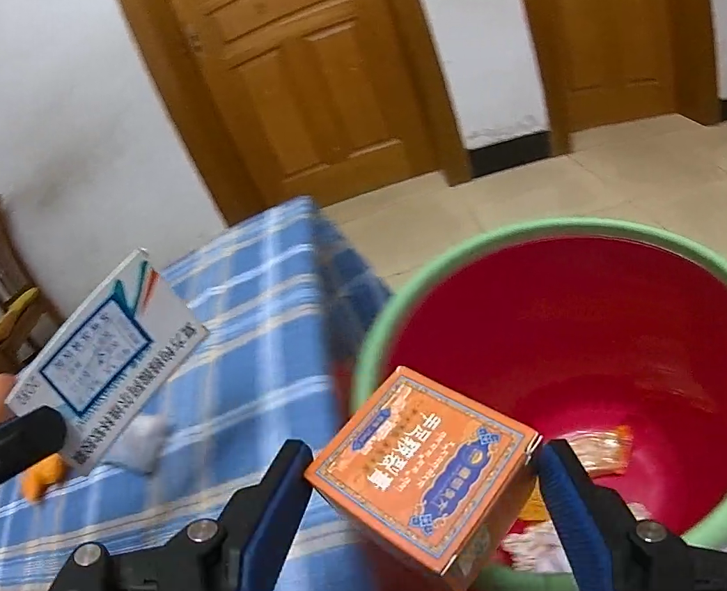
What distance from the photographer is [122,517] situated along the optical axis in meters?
0.199

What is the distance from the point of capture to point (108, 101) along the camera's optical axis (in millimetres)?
1317

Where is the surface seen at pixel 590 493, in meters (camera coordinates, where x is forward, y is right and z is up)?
(0.079, 0.050, -0.044)

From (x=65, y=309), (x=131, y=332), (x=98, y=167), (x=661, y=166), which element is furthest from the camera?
(x=65, y=309)

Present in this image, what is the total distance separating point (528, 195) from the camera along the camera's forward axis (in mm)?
1405

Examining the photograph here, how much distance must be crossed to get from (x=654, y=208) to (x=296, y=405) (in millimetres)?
1350

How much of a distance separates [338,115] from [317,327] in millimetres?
1612

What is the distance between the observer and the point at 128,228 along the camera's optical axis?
163.0cm

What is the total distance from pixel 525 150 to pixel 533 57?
38.8cm

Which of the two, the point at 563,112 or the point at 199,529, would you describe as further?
the point at 563,112

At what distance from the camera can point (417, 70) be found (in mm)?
1421

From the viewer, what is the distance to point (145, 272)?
160mm

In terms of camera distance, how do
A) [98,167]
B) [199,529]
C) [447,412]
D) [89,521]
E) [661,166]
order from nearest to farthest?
[199,529], [447,412], [89,521], [661,166], [98,167]

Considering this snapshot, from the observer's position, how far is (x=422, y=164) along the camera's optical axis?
1794mm

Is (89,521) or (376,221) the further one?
(376,221)

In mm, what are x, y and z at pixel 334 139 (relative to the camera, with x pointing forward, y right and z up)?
(1733, -136, 663)

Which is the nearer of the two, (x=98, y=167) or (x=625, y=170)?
(x=625, y=170)

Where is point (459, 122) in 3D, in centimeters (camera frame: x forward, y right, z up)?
(149.7, 34.4, 66.1)

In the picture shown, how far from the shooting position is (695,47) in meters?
1.289

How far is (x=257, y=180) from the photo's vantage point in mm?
1817

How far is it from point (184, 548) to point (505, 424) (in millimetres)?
82

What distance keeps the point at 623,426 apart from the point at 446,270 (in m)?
0.261

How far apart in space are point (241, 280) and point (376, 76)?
1.515m
